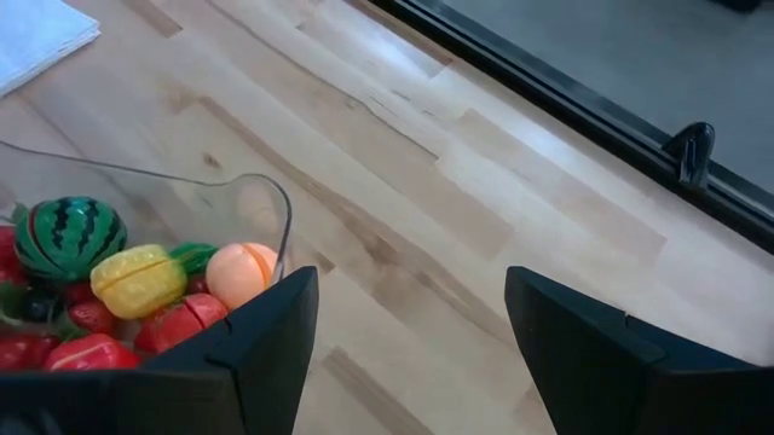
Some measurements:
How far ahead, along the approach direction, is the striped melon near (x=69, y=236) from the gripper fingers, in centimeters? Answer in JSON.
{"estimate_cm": 14.0}
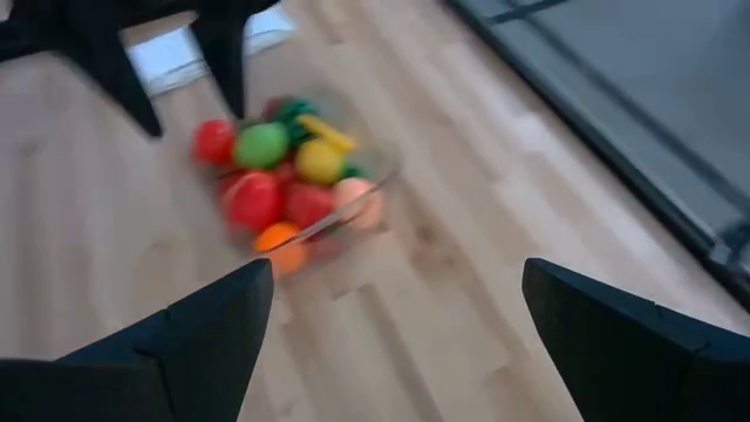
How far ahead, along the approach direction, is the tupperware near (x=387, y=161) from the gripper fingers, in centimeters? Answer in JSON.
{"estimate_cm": 36.9}
